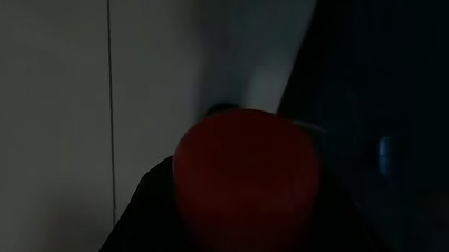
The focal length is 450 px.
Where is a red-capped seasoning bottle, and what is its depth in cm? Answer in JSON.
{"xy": [245, 166], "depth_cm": 7.1}
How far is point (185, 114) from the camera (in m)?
0.652
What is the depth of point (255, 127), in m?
0.078
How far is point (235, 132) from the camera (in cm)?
7.8
